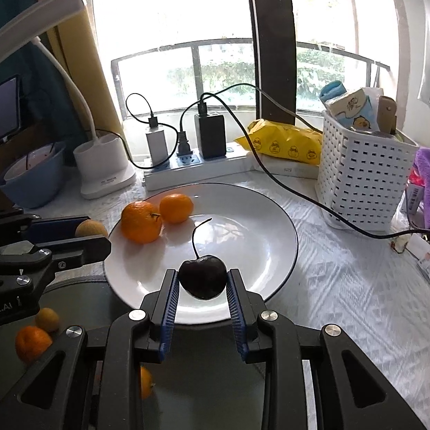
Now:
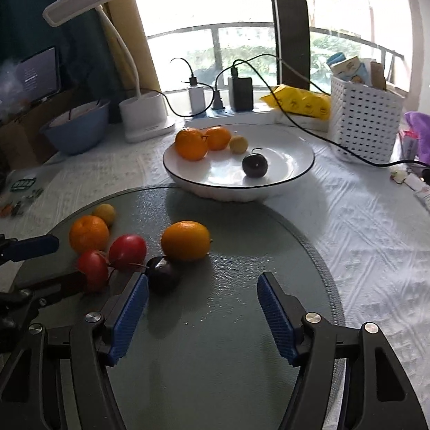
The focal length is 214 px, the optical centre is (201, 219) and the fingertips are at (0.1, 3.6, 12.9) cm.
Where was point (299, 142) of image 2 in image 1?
[281, 214]
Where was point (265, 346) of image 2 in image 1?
out of view
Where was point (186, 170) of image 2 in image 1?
[136, 259]
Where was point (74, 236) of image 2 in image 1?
[19, 350]
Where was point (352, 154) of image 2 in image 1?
[348, 224]
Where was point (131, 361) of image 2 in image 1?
out of view
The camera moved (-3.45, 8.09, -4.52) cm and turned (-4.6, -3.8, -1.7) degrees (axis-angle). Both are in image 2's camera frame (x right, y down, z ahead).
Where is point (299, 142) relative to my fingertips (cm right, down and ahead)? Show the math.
Match in image 1: (281, 214)
Lens distortion: too large to triangulate
Depth: about 24.0 cm
Right of the camera: about 12.6 cm
Down from the camera: about -9.9 cm
From the fingertips = (right, down, depth) - fingertips = (12.6, -9.9, 24.0) - (0.1, 3.6, 12.9) = (12.5, -13.5, 11.1) cm
Between the fingers? no
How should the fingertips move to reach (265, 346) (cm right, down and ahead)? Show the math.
Match in image 1: out of view, so can't triangulate
Depth: about 11.2 cm
Right of the camera: about 4.0 cm
Down from the camera: about 7.9 cm
From the fingertips = (right, down, depth) - fingertips = (4.0, 7.9, 11.2) - (0.1, 3.6, 12.9) = (3.9, 4.3, -1.7) cm
Between the fingers? no
